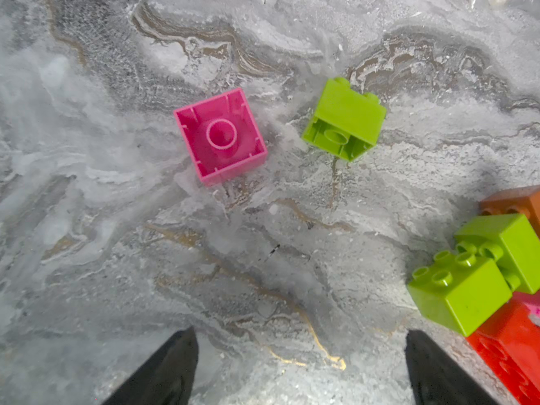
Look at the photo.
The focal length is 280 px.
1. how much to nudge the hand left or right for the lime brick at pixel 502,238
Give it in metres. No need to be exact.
I'd say 0.10 m to the right.
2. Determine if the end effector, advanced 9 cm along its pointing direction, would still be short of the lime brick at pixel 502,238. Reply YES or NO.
NO
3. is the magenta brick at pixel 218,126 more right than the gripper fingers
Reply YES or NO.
NO
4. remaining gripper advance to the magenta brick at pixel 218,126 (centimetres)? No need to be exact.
It's 6 cm.
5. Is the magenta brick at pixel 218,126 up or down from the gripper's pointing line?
Move the gripper up.
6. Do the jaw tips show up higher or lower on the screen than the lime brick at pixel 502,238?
In the picture, the jaw tips appear lower than the lime brick at pixel 502,238.
